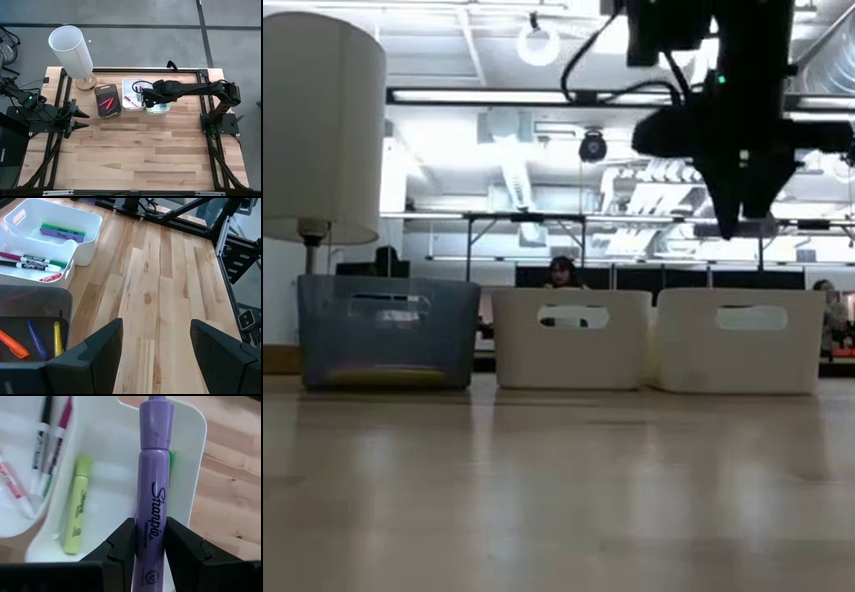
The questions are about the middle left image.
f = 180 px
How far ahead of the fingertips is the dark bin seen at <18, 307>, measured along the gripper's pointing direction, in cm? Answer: 19.5 centimetres
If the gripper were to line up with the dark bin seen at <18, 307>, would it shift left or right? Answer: left
